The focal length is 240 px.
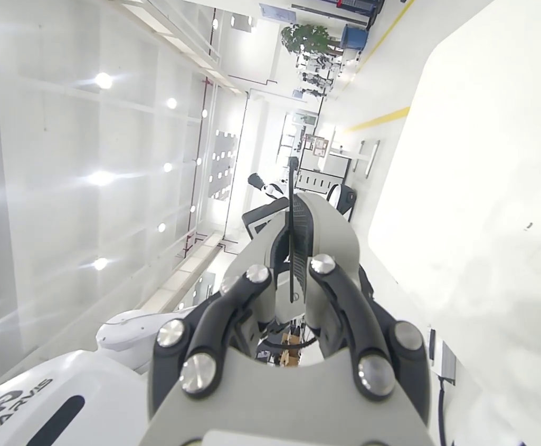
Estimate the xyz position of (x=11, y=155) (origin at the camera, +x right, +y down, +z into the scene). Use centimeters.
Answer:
(-372.8, -101.5, 371.2)

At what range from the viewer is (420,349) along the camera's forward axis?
64 millimetres

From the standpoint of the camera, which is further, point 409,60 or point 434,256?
point 409,60

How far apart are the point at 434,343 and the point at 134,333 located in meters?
1.318

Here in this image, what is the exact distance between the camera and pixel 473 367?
306 mm

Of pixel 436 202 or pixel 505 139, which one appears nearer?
pixel 505 139

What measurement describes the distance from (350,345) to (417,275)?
47.9 cm

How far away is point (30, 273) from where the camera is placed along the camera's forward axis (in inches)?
168.27

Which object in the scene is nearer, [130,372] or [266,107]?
[130,372]

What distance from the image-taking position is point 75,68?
4156 mm

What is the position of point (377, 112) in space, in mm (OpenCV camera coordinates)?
(1460, -1514, 2947)

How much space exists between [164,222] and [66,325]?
2.929 metres

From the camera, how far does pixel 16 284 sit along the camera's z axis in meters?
4.143

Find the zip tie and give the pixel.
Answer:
(292, 249)

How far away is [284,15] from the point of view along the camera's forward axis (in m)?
4.196

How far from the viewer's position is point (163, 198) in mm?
6733

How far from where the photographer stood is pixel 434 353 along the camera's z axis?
1.145 metres

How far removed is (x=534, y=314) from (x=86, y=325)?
6909 millimetres
